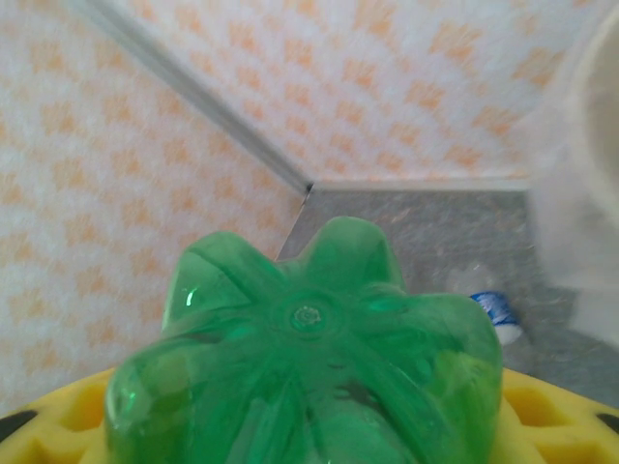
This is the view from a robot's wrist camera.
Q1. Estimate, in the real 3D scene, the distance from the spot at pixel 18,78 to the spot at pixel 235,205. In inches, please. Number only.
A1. 16.5

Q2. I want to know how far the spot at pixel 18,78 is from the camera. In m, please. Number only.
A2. 0.579

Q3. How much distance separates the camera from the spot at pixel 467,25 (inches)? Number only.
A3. 15.0

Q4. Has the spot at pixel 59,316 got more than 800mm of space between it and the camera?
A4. No.

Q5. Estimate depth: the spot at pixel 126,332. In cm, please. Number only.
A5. 70.7

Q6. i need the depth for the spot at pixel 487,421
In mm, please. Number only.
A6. 62

